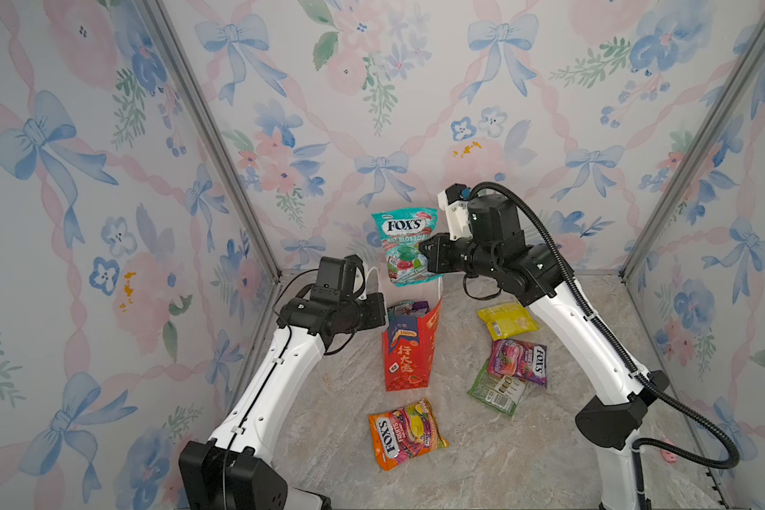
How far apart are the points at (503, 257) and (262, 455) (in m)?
0.397
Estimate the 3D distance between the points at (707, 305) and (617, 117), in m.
0.513
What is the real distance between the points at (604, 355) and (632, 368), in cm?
4.3
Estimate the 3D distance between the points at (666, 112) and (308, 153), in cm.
88.6
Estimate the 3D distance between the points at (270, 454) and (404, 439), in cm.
44.4
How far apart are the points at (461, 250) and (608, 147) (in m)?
0.619
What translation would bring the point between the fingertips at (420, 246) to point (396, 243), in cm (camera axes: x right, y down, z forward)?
-4.9, -1.1, 3.1
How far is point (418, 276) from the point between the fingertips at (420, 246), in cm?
7.0
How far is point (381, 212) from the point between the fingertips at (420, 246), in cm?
11.1
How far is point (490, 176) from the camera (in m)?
1.016
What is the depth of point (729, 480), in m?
0.848
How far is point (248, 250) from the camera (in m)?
1.113
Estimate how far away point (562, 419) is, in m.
0.912
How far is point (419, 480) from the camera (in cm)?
82.7
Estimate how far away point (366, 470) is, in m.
0.837
